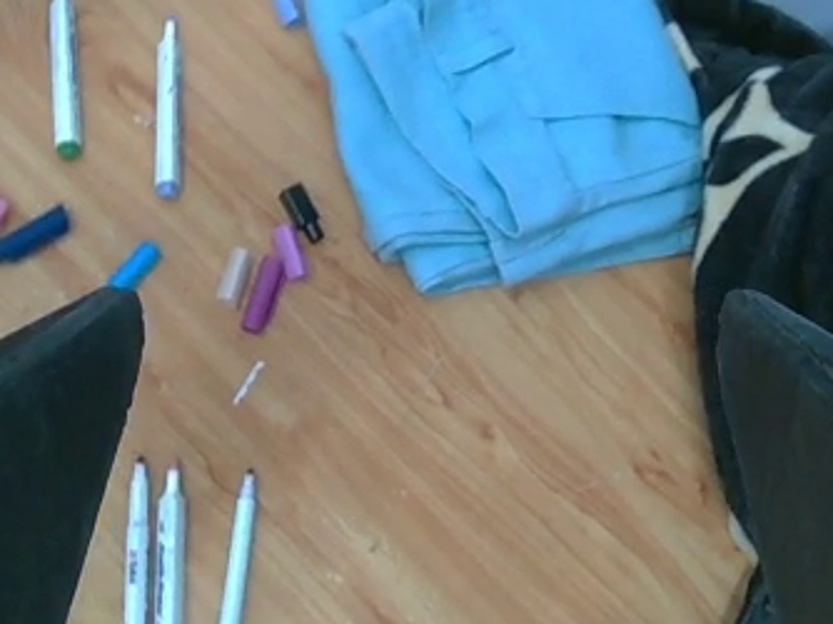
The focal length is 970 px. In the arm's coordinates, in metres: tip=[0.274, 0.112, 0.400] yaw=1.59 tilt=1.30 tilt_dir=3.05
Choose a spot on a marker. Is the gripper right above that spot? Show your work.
Marker: at (173, 507)
Where the gripper would land: (177, 518)
Offset right in the image ≈ -0.002 m
Offset up in the image ≈ 0.004 m
Image right, in the arm's axes = (cos(yaw), sin(yaw)) = (cos(1.59), sin(1.59)) = (-0.019, 1.000)
Image up, in the arm's axes = (-sin(yaw), cos(yaw)) = (-1.000, -0.019)
Move = offset right * image right + offset up * image up = -0.002 * (-0.019, 1.000) + 0.004 * (-1.000, -0.019) = (-0.004, -0.002) m
Goal = tip + move = (0.274, 0.112) + (-0.004, -0.002) = (0.270, 0.110) m
Length of the move = sqrt((-0.004)^2 + (-0.002)^2) = 0.004 m
Lined up (within 0.02 m)? 0.004 < 0.02, so yes
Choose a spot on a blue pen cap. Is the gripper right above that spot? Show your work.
Blue pen cap: at (145, 255)
Where the gripper would land: (177, 518)
Offset right in the image ≈ -0.031 m
Offset up in the image ≈ 0.129 m
Image right, in the arm's axes = (cos(yaw), sin(yaw)) = (cos(1.59), sin(1.59)) = (-0.019, 1.000)
Image up, in the arm's axes = (-sin(yaw), cos(yaw)) = (-1.000, -0.019)
Move = offset right * image right + offset up * image up = -0.031 * (-0.019, 1.000) + 0.129 * (-1.000, -0.019) = (-0.128, -0.033) m
Goal = tip + move = (0.274, 0.112) + (-0.128, -0.033) = (0.146, 0.079) m
Length of the move = sqrt((-0.128)^2 + (-0.033)^2) = 0.132 m
Lined up (within 0.02 m)? 0.132 >= 0.02, so no
